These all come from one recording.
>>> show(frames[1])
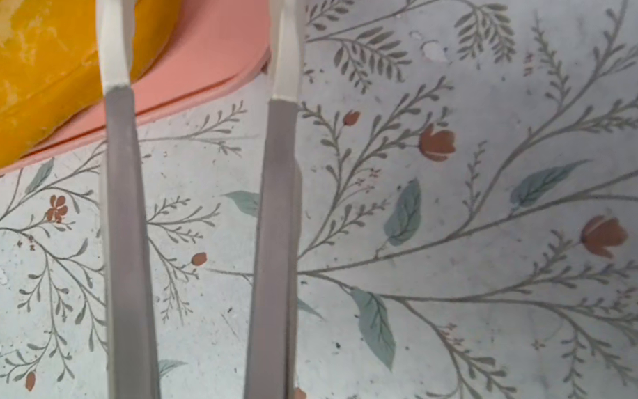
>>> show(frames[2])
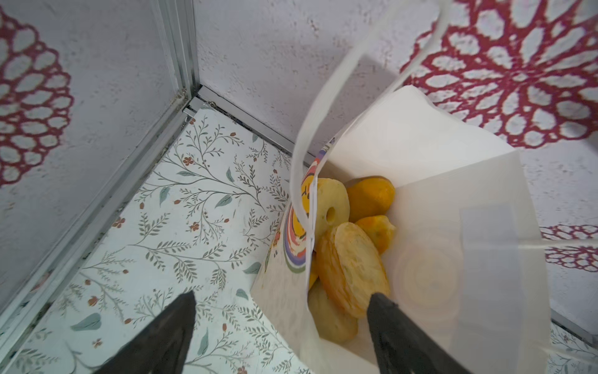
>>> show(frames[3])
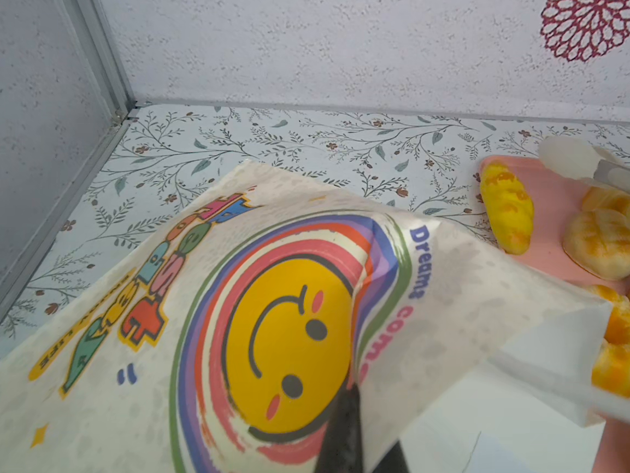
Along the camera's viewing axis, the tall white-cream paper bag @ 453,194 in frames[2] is 221 millimetres out.
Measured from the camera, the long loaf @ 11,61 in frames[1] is 176 millimetres away.
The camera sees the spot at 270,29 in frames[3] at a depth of 540 millimetres.
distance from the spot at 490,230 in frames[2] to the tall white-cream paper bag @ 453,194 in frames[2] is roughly 46 millimetres
